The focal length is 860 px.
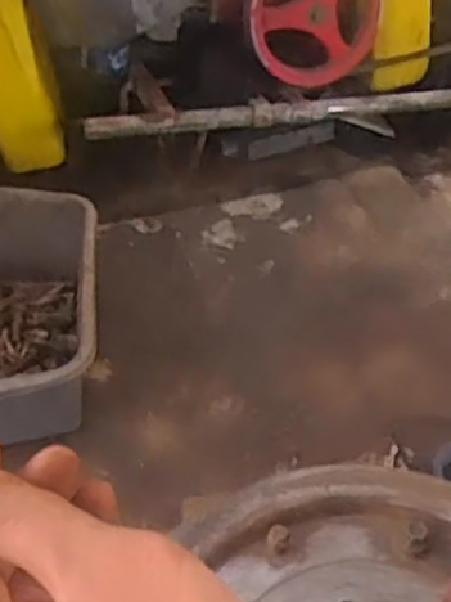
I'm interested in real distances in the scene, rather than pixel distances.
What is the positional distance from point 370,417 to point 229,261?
0.321m

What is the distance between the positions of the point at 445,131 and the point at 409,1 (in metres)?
0.249

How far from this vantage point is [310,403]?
3.143 feet

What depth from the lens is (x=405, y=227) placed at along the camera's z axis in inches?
47.78

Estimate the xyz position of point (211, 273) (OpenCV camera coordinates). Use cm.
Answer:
(-1.8, -3.5, 114.6)

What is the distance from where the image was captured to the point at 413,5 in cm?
124.8

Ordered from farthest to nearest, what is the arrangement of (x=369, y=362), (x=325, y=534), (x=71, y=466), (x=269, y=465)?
(x=369, y=362), (x=269, y=465), (x=325, y=534), (x=71, y=466)

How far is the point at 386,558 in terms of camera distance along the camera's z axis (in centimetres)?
50.1

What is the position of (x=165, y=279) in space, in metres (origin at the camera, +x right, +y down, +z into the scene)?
(-0.078, -0.026, 1.135)

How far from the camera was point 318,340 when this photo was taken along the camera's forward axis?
3.349ft

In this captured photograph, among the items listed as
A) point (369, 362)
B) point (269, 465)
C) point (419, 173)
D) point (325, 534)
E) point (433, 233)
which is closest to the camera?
point (325, 534)

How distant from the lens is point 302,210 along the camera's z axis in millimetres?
1245

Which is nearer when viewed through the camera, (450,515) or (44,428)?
(450,515)

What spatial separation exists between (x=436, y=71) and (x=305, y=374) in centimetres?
57.8

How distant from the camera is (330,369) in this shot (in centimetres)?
98.3

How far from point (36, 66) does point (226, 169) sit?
297 mm

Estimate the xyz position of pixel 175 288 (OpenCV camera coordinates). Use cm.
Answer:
(-6.4, -1.4, 112.2)

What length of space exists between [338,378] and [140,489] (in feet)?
0.855

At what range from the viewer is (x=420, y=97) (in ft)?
4.211

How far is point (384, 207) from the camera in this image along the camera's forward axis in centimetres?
123.9

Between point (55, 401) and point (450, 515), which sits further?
point (55, 401)

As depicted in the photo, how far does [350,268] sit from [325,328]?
0.135 m

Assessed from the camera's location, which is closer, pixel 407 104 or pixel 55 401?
pixel 55 401
